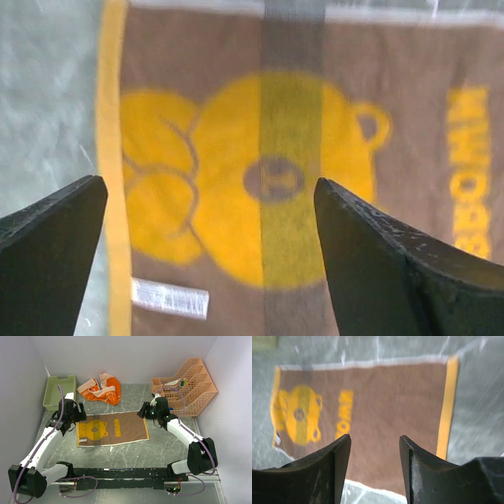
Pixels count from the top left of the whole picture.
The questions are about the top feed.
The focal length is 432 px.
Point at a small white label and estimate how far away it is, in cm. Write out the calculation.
Pixel: (171, 298)
Opposite edges: (131, 292), (207, 306)
Size in the image = √((207 - 131)² + (306 - 292)²) = 77 px
Real size ≈ 5.5 cm
Depth = focal length · real size / size in the image = 432 · 5.5 / 77 = 30.9 cm
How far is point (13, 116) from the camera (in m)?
0.29
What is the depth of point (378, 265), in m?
0.09
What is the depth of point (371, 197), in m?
0.33
